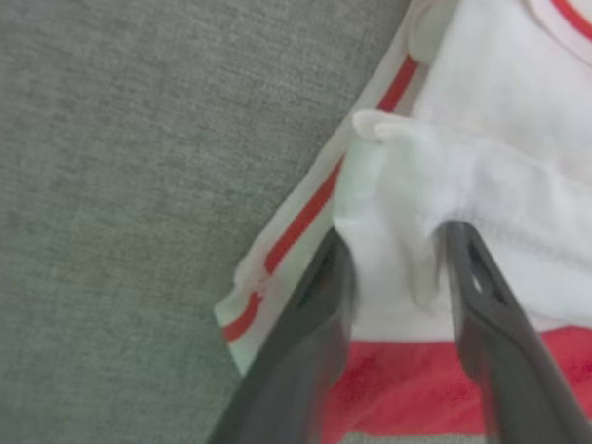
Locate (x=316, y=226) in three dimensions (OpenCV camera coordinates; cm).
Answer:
(0.5, 0.1, 10.3)

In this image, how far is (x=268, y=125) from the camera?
0.102 meters

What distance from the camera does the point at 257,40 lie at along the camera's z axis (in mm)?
99

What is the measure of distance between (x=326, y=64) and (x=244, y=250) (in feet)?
0.144

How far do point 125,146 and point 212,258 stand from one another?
0.091 feet

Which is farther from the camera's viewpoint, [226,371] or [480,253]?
[226,371]

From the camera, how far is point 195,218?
0.337 feet

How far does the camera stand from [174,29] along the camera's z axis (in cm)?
9.7

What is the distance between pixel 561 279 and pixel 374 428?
6.1 centimetres

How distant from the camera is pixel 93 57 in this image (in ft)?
0.312

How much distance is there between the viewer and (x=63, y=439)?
10.5 cm

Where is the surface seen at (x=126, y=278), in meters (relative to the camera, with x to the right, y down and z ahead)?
(-0.033, 0.011, 0.102)

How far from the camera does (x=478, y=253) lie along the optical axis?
88 millimetres

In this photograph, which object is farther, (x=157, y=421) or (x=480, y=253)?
(x=157, y=421)

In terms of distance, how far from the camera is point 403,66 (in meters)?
0.104

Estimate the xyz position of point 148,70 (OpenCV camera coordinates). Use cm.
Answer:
(-2.8, -3.0, 9.7)

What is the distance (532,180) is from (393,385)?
0.195ft

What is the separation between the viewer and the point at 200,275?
10.5cm

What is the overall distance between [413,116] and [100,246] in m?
0.068
